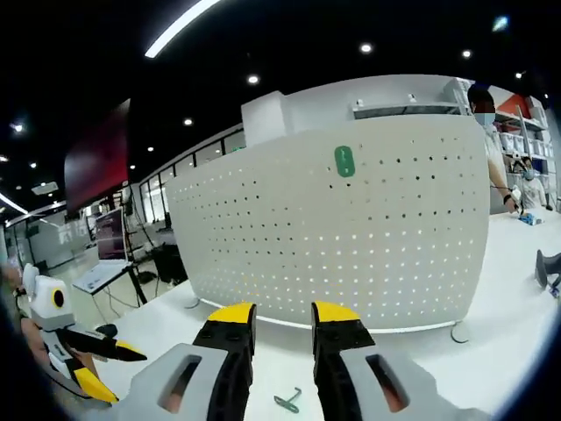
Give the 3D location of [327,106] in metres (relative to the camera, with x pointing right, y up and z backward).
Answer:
(0.647, 1.626, -2.333)

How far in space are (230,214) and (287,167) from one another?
149 millimetres

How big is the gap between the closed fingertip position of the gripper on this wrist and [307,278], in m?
0.192

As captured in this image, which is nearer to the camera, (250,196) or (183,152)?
(250,196)

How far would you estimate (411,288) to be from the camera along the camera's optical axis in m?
0.232

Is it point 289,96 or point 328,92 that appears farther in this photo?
point 289,96

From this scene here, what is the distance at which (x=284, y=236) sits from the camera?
0.310m

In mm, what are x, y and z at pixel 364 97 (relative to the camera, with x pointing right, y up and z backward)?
(1165, 1719, -2087)

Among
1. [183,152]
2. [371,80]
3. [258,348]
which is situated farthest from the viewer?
[183,152]

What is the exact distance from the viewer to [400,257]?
234mm

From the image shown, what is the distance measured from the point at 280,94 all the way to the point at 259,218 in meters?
2.789

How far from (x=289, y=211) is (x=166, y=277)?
2.798 m

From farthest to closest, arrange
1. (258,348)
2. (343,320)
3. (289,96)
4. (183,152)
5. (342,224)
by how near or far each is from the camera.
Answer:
(183,152)
(289,96)
(258,348)
(342,224)
(343,320)

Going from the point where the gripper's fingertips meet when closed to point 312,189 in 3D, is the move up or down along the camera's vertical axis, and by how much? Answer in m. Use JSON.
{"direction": "up", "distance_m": 0.095}

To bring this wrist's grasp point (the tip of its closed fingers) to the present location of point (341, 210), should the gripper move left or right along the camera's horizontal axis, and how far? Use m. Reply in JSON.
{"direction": "right", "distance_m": 0.073}

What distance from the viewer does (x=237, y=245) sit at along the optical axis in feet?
1.192

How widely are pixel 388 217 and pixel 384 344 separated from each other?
231 mm

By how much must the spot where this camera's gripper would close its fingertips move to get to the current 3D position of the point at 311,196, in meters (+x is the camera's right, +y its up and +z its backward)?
(0.031, 0.085, -0.147)

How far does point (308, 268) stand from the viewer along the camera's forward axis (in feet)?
1.001

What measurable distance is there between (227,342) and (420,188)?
0.884ft

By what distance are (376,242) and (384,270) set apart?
1.96 inches

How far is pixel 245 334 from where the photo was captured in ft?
0.209

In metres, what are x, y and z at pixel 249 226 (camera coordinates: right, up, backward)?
(-0.063, -0.018, -0.338)

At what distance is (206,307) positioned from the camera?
0.458 m

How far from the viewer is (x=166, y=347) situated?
278 mm

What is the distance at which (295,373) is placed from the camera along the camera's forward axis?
22.5cm
